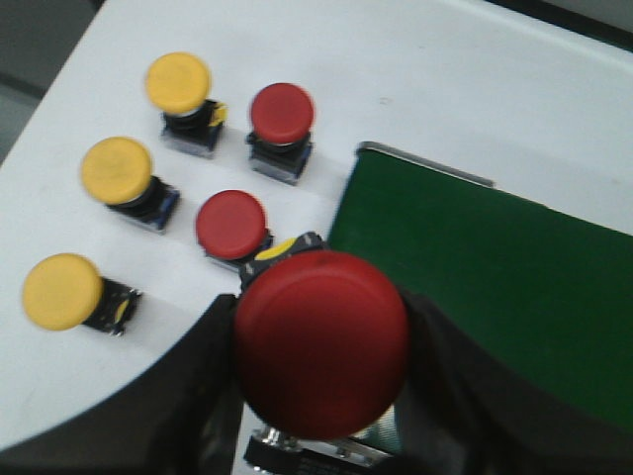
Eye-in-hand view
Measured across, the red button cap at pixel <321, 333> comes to 3.8 cm.
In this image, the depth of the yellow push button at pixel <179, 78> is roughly 28.0 cm.
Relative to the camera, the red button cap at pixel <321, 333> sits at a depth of 10.3 cm.
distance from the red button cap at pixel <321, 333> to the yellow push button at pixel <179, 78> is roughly 22.0 cm
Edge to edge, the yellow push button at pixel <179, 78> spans 3.6 cm.
